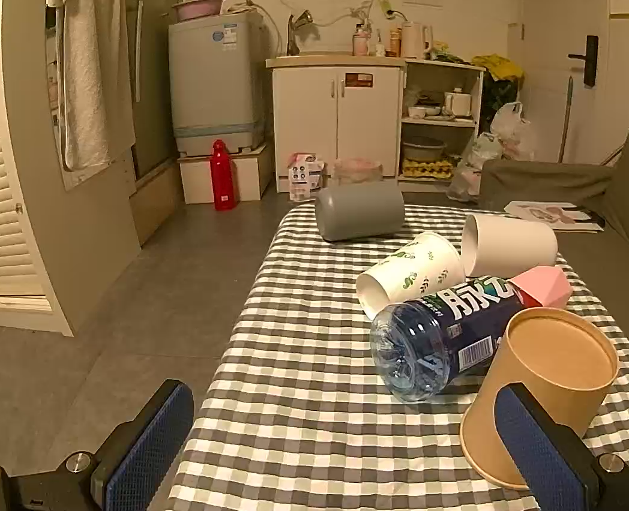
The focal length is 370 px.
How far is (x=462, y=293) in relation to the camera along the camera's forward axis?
0.249 metres

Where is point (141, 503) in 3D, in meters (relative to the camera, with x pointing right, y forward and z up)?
(-0.042, 0.065, -0.057)

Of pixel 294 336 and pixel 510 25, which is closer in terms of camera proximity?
pixel 294 336

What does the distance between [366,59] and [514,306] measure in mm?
1880

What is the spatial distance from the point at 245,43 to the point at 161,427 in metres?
1.960

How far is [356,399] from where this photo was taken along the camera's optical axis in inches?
9.71

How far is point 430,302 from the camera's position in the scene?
23.7cm

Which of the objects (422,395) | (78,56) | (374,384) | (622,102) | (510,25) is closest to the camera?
(422,395)

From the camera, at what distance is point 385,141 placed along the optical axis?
6.453 feet

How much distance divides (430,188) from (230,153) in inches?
45.90

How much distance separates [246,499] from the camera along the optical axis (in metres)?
0.178

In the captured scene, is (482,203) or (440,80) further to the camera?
(440,80)

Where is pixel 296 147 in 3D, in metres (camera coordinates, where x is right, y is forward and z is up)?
(-0.109, 2.016, 0.612)

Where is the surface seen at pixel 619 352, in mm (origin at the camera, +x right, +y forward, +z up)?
(289, 251, -88)

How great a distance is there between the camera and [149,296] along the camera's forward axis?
1.248m

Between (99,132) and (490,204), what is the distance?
4.528 feet

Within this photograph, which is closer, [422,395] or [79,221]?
[422,395]

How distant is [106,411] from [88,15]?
1.233m

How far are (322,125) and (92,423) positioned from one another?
5.786 feet

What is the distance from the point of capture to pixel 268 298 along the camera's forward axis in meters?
0.359

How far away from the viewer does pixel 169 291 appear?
4.190 feet

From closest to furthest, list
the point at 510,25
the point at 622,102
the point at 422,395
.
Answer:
the point at 422,395 → the point at 622,102 → the point at 510,25

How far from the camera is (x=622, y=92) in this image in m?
0.986
